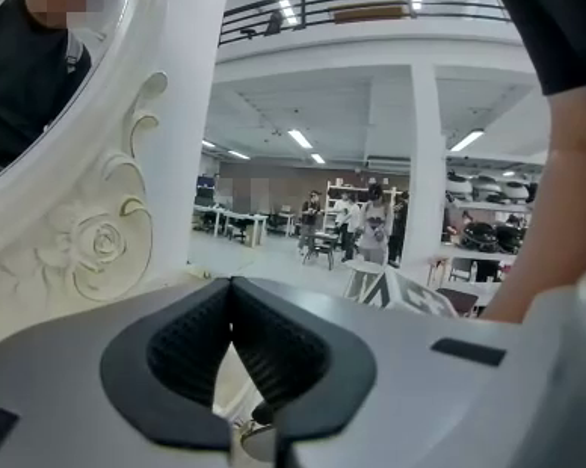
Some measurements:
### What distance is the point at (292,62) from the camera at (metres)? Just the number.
2.083

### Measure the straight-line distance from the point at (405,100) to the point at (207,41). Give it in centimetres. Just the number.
317.7

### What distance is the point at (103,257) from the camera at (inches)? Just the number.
7.9

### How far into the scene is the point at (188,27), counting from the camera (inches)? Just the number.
10.2

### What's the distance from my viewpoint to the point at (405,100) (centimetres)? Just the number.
266.4

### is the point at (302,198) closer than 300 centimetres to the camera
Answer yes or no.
no

